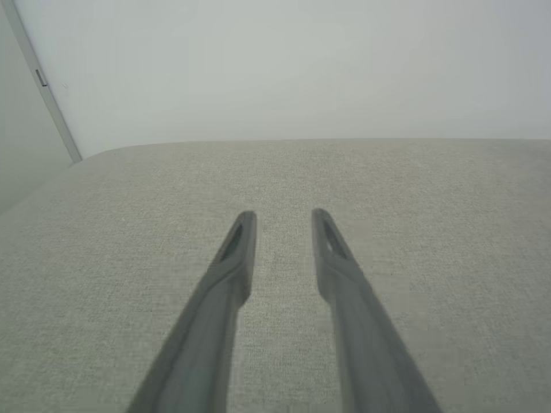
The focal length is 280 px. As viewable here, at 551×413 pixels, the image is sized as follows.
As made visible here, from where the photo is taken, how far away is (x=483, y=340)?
0.18 meters

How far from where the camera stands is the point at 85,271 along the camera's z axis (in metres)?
0.26

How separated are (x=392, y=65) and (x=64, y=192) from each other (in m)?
0.63

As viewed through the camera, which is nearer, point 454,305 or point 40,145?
point 454,305

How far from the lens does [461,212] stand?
0.923 ft

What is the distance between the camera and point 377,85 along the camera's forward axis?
0.60 m

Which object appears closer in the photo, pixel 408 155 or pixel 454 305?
pixel 454 305

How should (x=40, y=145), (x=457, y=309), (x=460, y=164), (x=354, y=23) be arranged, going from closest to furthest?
(x=457, y=309)
(x=460, y=164)
(x=354, y=23)
(x=40, y=145)

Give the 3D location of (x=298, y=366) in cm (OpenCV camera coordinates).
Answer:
(1.5, 10.5, 18.5)

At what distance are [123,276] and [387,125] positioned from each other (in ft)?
2.02

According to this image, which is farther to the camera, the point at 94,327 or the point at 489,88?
the point at 489,88

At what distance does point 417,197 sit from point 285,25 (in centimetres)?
45.4

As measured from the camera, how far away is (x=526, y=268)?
0.22 m

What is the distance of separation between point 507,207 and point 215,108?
0.60 m

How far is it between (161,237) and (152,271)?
43mm

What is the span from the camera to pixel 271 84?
2.044 ft

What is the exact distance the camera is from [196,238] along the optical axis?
28.1 centimetres

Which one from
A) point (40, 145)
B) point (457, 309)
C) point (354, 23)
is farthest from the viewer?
point (40, 145)

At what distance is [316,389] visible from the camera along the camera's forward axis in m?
0.17

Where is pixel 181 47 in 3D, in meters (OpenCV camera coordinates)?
(-0.198, -0.337, 0.600)

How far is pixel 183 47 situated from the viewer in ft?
1.97

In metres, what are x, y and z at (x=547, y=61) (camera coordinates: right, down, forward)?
(0.586, -0.314, 0.528)

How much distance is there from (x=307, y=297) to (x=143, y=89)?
645mm
